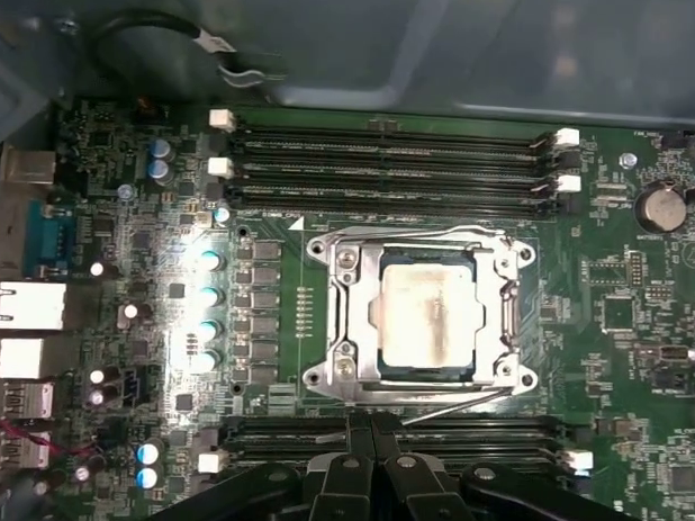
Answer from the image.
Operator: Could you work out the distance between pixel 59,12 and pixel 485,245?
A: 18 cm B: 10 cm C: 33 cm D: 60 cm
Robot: A
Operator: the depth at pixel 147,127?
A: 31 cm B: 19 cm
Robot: B
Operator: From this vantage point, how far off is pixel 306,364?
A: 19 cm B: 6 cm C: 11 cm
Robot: A
